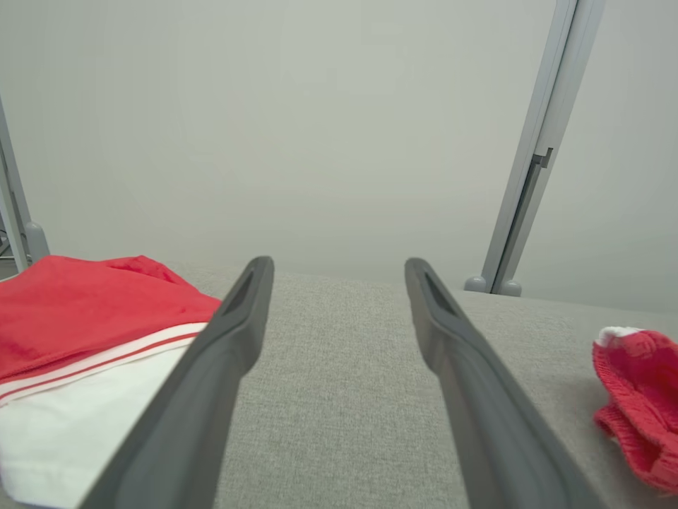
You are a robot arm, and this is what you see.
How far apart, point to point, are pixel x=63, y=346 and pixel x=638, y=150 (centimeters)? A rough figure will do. 80
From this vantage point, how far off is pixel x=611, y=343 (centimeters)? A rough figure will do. 23
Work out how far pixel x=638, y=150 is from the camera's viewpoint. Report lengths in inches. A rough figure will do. 22
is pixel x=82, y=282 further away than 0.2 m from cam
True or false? true
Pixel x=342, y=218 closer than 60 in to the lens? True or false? true
